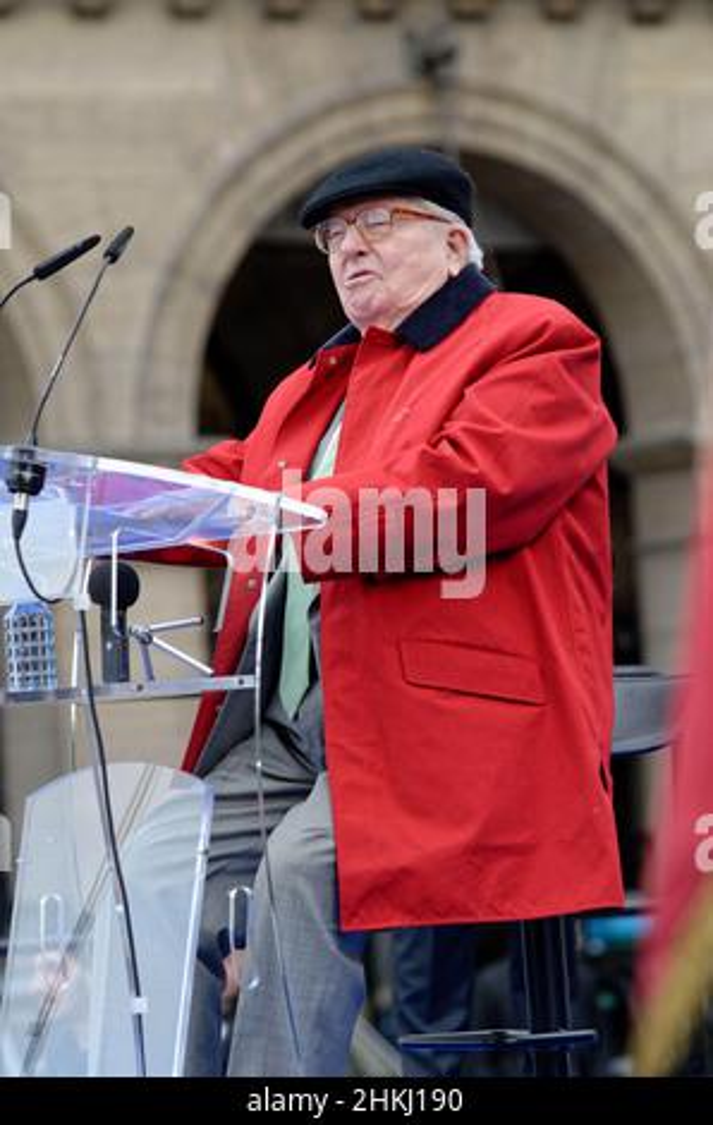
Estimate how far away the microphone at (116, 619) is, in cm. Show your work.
Edge pixels: (110, 560), (110, 684)
True span across the view ≈ 19.0 cm
Span in the image = 684 - 560 = 124 px
Focal length ≈ 5320 px
Distance = focal length × true span / span in the image = 5320 × 19.0 / 124 = 815.2 cm
